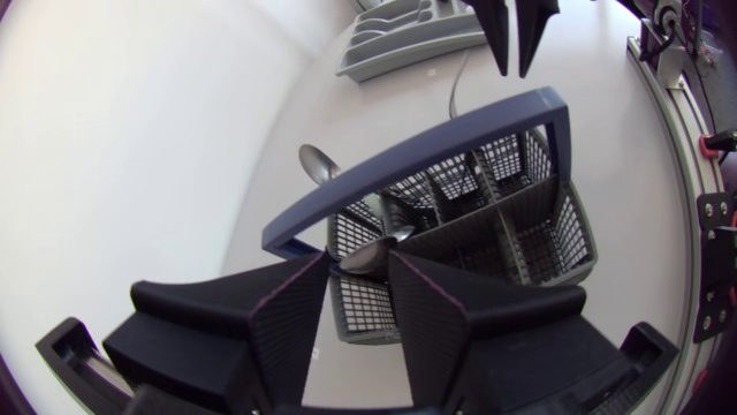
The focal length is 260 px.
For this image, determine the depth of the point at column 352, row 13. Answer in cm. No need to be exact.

111 centimeters

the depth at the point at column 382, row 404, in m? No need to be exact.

0.25 meters

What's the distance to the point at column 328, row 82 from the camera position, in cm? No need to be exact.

67 centimeters

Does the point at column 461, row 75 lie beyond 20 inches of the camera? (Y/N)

N

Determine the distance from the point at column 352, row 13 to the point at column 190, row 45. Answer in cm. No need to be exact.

88 centimeters

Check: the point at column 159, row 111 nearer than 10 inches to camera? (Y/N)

N

